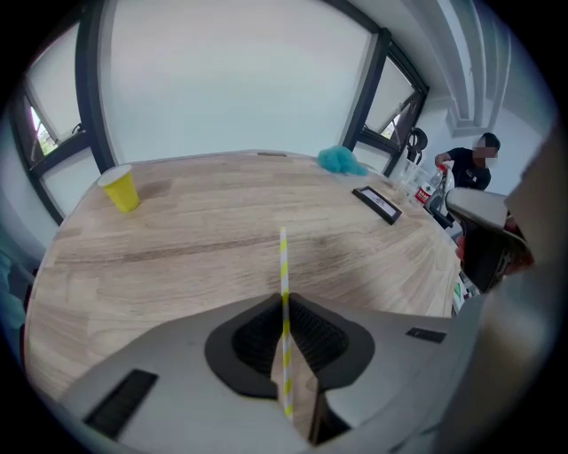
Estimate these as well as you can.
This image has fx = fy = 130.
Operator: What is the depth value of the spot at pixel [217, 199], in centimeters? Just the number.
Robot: 24
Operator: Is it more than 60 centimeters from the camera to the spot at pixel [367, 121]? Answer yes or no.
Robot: Yes
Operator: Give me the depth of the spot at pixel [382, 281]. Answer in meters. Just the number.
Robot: 0.18
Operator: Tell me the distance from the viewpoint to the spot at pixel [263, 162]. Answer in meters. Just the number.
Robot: 0.40
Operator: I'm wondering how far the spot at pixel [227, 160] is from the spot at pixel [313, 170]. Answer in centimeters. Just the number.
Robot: 28
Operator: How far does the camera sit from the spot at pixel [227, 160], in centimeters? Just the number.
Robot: 37
